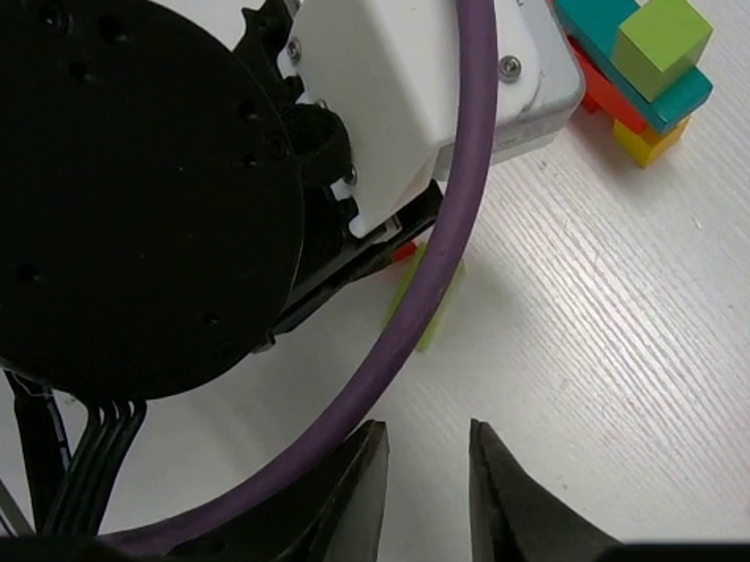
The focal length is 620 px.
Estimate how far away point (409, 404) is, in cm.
31.9
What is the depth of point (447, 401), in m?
0.317
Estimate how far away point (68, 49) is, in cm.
10.5
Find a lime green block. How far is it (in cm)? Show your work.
Location: (662, 41)
Edge pixels: (633, 14), (687, 72)
Span in the image = sqrt((687 - 633)^2 + (72 - 14)^2) = 79 px
Physical span ≈ 3.1 cm
Depth = focal length * physical span / span in the image = 620 * 3.1 / 79 = 24.3 cm
